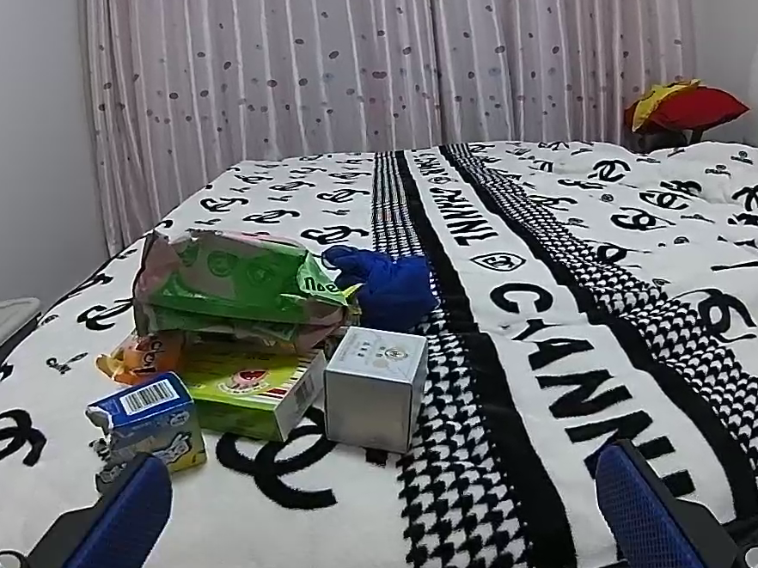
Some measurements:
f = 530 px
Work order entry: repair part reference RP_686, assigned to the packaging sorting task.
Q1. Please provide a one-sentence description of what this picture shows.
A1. The picture shows several small boxes, a crumpled green package and a bunched blue item gathered on a bed with a black-and-white patterned cover.

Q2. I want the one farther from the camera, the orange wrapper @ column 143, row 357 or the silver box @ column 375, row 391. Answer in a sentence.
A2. The more distant is the orange wrapper.

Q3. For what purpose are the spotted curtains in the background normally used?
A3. Covering a window and blocking light.

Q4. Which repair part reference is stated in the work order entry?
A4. The stated repair part reference is RP_686.

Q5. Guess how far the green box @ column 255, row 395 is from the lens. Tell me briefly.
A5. Close to 0.374 metres.

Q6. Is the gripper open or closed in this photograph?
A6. The gripper is open.

